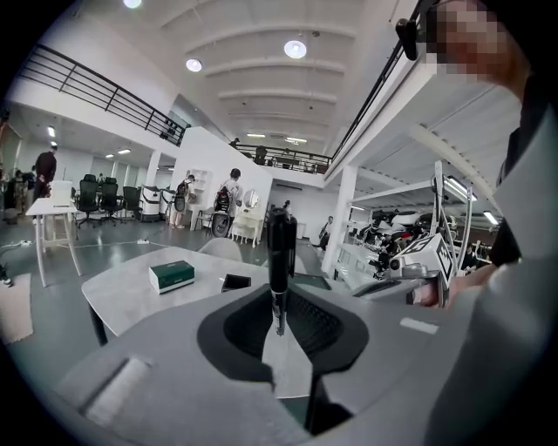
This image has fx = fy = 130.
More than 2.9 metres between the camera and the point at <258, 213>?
yes

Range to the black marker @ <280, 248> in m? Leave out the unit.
0.08

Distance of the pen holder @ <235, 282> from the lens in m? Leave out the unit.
0.44

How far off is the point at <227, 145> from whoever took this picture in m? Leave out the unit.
3.90

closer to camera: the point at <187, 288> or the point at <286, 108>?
point at <187, 288>

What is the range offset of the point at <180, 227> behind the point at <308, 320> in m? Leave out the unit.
3.46

